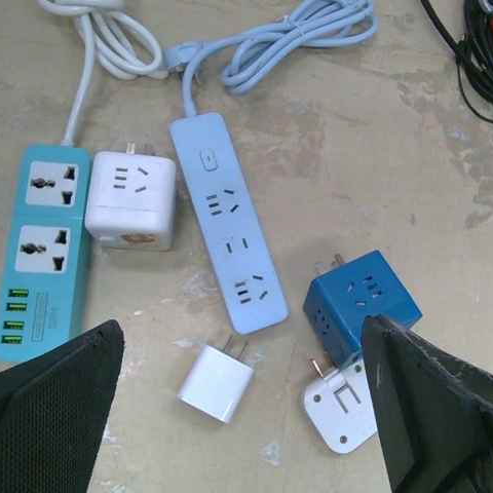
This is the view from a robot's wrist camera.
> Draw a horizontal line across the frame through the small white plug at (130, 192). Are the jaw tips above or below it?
below
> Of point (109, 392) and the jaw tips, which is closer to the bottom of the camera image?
point (109, 392)
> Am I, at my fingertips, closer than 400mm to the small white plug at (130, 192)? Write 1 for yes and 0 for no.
1
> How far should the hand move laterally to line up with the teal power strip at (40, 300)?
left: 152mm
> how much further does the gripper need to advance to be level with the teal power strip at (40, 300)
about 95mm
